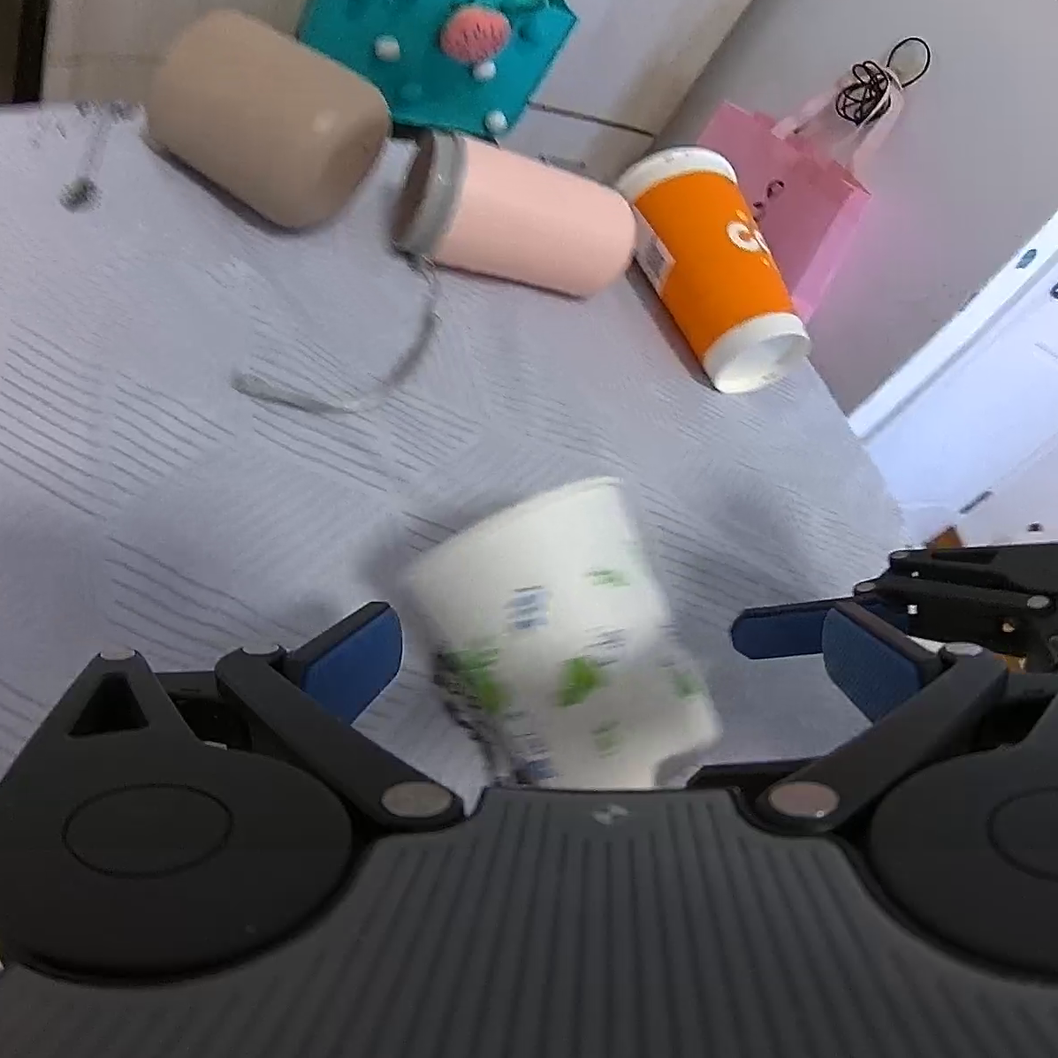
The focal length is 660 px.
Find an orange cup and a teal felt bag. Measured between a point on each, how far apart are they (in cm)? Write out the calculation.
Orange cup: at (703, 254), depth ≈ 34.8 cm
Teal felt bag: at (457, 34), depth ≈ 57.4 cm
Difference across the image ≈ 38.6 cm
Depth difference = 57.4 − 34.8 = 22.6 cm
Distance = √(difference across the image² + depth difference²) = √(38.6² + 22.6²) = 44.7 cm
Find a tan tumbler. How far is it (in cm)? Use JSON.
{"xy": [255, 110], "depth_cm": 21.5}
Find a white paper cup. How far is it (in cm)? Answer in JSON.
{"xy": [545, 609], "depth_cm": 16.0}
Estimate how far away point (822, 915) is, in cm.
4.3
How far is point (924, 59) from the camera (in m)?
0.746
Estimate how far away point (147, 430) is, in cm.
17.6
